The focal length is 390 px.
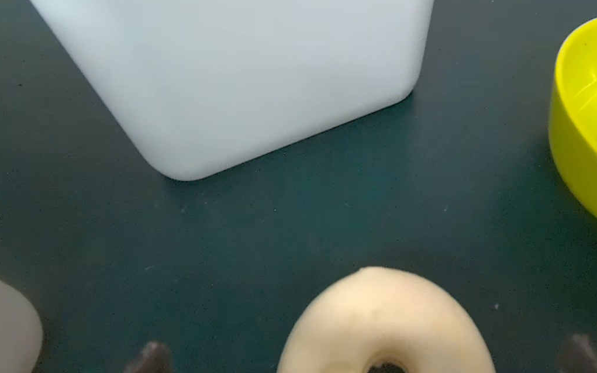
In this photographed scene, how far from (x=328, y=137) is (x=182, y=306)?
0.333ft

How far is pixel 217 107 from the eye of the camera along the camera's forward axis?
6.87 inches

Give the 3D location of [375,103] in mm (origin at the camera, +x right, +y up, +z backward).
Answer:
(44, 43, -210)

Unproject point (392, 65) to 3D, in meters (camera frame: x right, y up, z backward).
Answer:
(0.049, 0.058, -0.193)

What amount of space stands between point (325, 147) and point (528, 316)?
0.389 feet

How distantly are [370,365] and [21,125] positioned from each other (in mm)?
217

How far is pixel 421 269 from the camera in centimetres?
17.0

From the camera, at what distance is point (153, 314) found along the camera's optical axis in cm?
17.4

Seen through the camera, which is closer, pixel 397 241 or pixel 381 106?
pixel 397 241

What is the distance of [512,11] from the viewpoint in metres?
0.26

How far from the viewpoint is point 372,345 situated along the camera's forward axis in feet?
0.43

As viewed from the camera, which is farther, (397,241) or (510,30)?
(510,30)

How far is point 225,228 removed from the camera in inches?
7.51

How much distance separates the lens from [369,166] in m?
0.20

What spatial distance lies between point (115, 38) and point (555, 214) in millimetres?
198

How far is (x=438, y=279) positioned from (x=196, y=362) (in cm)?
10.1

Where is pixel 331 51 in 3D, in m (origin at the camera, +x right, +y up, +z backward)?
(0.016, 0.057, -0.172)

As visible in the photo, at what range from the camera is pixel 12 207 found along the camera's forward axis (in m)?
0.21

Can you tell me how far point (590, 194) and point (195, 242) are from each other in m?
0.17

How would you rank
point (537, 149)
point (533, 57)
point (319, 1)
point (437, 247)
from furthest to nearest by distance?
1. point (533, 57)
2. point (537, 149)
3. point (437, 247)
4. point (319, 1)

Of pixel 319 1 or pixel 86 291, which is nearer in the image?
pixel 319 1

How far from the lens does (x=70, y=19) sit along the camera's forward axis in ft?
0.44

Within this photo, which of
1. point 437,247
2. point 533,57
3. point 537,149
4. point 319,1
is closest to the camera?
point 319,1
